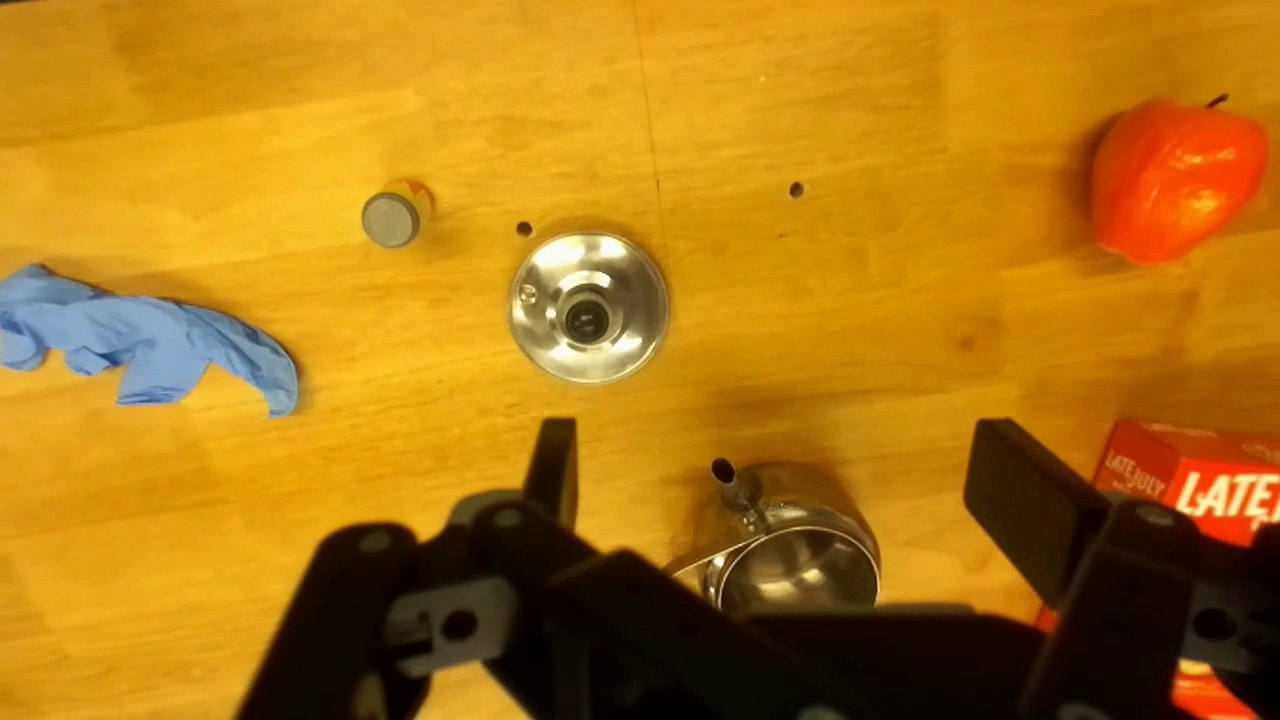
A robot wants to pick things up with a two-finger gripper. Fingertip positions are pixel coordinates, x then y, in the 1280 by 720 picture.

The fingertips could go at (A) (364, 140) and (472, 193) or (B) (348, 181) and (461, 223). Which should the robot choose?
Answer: B

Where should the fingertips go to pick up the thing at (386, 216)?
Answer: [[374, 169], [431, 250]]

